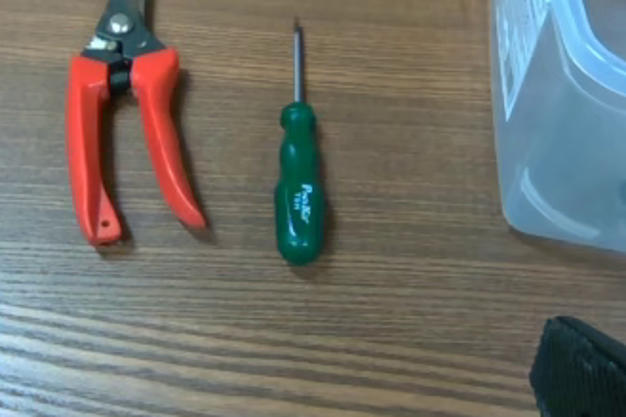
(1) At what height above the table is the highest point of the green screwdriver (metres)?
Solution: 0.019 meters
